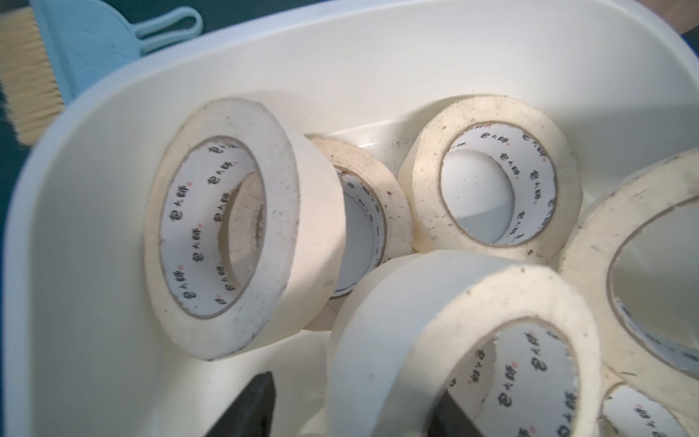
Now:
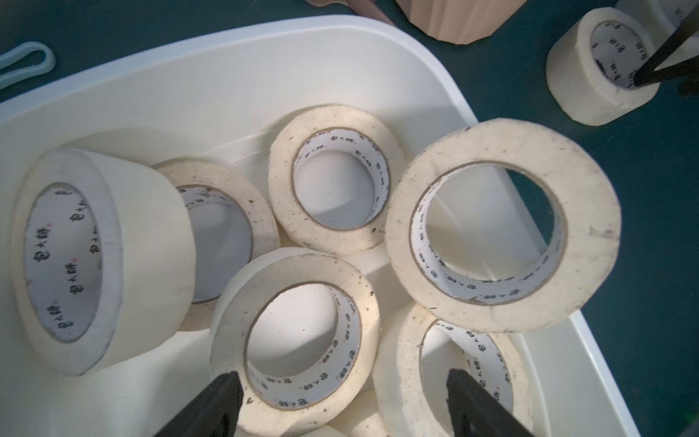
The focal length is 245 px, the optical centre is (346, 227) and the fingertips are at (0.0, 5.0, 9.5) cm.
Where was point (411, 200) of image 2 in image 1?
[628, 223]
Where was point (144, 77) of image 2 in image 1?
[318, 31]
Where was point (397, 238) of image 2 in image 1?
[584, 269]
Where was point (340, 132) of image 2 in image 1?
[500, 128]
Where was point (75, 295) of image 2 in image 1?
[196, 263]
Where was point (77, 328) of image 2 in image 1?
[203, 302]
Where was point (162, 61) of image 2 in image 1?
[347, 14]
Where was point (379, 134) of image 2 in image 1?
[549, 136]
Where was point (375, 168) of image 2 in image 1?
[525, 177]
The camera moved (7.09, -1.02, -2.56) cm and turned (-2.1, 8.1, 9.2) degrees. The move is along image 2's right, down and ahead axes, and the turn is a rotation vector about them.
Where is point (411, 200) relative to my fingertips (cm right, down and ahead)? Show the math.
Same point in image 1: (628, 223)
Lens distortion: small
Without the rotation = (628, 223) rotated by (2.1, -8.1, -9.2) degrees = (555, 178)
Disparity in x = 555 - 411 = 144 px
Pixels from centre = 555 - 346 = 209 px
Depth = (focal length * move right - pixels from centre * move ahead) / disparity = (245 * 7.09 - 209 * (-2.56)) / 144 = (1737.05 - (-535.04)) / 144 = 2272.09 / 144 = 15.8 cm
Right of the camera = (x - centre x) * depth / focal length = (411 - 346) * 15.8 / 245 = 4.2 cm
Down from the camera = (y - centre y) * depth / focal length = (200 - 227) * 15.8 / 245 = -1.7 cm
Offset = (right, down, depth) - fingertips = (4.2, -1.7, 15.8) - (0.0, 5.0, 9.5) = (4.2, -6.7, 6.3) cm
Would closing now pinch that exact spot? no
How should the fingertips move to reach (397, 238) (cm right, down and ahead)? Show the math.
Same point in image 1: (584, 269)
Lens distortion: small
Without the rotation = (584, 269) rotated by (2.1, -8.1, -9.2) degrees = (526, 224)
Disparity in x = 526 - 397 = 129 px
Pixels from centre = 526 - 346 = 180 px
Depth = (focal length * move right - pixels from centre * move ahead) / disparity = (245 * 7.09 - 180 * (-2.56)) / 129 = (1737.05 - (-460.8)) / 129 = 2197.85 / 129 = 17.0 cm
Right of the camera = (x - centre x) * depth / focal length = (397 - 346) * 17.0 / 245 = 3.5 cm
Down from the camera = (y - centre y) * depth / focal length = (238 - 227) * 17.0 / 245 = 0.8 cm
Offset = (right, down, depth) - fingertips = (3.5, 0.8, 17.0) - (0.0, 5.0, 9.5) = (3.5, -4.2, 7.5) cm
Would closing now pinch that exact spot? no
